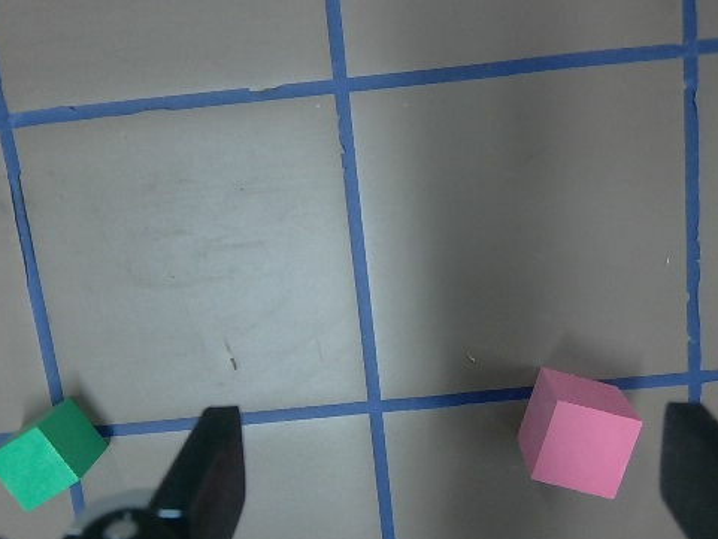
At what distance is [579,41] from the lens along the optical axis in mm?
453

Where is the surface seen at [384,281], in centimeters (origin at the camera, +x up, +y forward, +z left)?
(-0.8, 49.9, -1.8)

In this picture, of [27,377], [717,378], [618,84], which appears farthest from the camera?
[27,377]

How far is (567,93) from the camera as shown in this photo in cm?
46.1

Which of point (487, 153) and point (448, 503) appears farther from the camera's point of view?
point (448, 503)

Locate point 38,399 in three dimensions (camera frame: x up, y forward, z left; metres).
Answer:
(-0.097, 0.539, 0.239)

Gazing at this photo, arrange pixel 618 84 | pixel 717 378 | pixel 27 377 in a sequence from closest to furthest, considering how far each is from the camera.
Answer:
1. pixel 618 84
2. pixel 717 378
3. pixel 27 377

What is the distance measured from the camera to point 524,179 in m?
0.476

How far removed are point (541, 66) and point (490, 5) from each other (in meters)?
0.053

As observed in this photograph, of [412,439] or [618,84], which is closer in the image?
[618,84]

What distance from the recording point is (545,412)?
465 mm

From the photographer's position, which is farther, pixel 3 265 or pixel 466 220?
pixel 3 265

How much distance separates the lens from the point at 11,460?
49.3 centimetres

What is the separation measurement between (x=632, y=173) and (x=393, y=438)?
0.258 metres

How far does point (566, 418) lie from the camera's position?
1.477ft

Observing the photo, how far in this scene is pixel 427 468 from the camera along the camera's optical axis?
1.738 ft

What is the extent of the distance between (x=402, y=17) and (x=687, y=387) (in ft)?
1.098

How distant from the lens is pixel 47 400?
0.539 meters

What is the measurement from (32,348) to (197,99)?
0.223 m

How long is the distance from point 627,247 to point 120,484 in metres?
0.418

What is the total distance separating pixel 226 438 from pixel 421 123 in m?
0.370

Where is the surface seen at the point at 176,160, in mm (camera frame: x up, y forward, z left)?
(76, 490, 126)

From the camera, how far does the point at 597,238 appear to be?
0.482m
